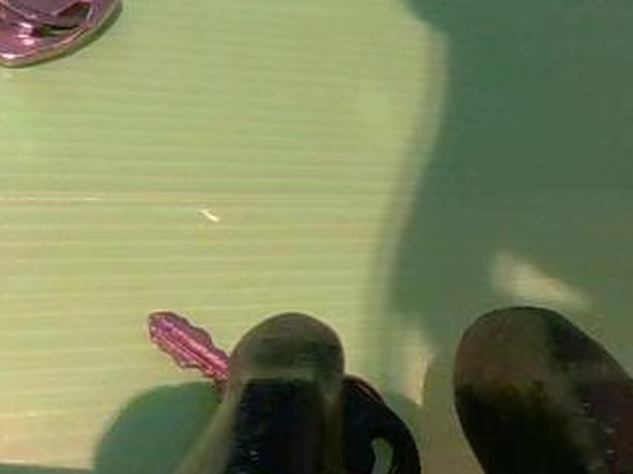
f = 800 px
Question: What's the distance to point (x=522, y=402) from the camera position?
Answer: 3.2 in.

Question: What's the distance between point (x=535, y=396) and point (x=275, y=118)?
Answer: 3.9 in.

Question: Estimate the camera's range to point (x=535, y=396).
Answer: 3.1 in.

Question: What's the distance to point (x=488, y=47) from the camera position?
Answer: 7.9 in.

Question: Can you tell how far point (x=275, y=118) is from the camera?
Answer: 6.5 in.

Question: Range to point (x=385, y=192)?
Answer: 6.3 in.

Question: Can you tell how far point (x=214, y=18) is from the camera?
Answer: 6.9 in.

